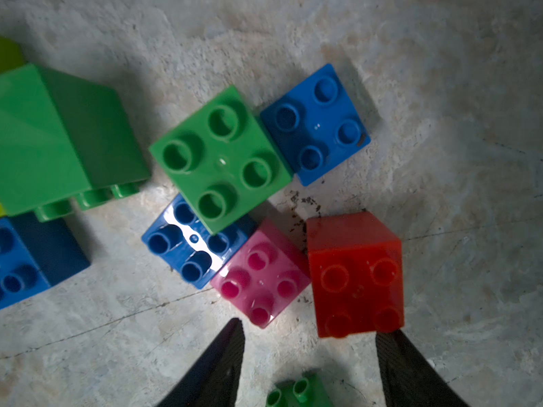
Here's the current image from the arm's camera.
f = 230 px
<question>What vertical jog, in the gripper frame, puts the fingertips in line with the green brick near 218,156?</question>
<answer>up: 6.9 centimeters</answer>
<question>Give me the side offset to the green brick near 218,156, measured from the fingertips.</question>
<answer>left: 2.6 centimeters</answer>
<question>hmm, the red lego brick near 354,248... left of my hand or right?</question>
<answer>right</answer>
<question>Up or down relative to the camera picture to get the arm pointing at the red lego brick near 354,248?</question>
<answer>up</answer>
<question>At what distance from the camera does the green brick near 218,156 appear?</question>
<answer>6.7 centimeters</answer>
